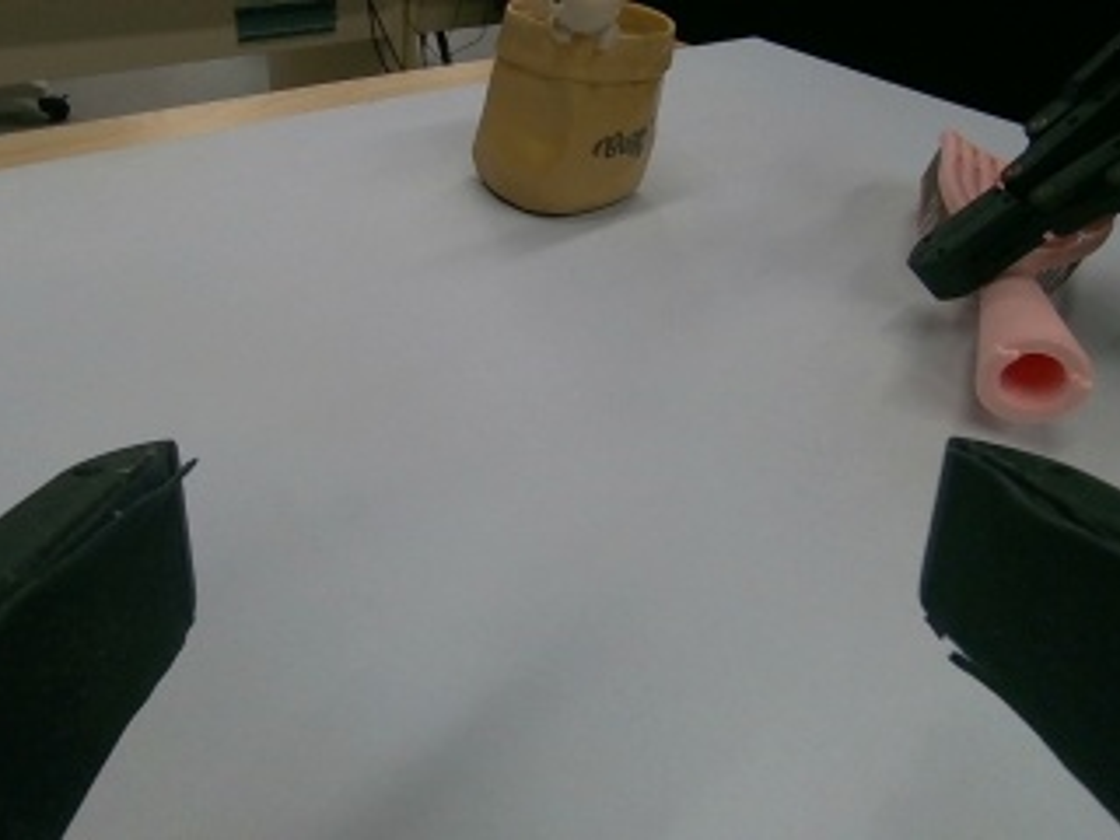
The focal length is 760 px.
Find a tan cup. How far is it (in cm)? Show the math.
Pixel: (565, 131)
Edge pixels: (490, 87), (651, 122)
Span in pixels = sqrt((651 - 490)^2 + (122 - 87)^2) = 165 px
True span: about 7.3 cm
Depth = focal length * true span / span in pixels = 760 * 7.3 / 165 = 33.6 cm
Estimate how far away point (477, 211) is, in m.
0.346
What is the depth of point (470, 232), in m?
0.330
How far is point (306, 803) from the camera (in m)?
0.144
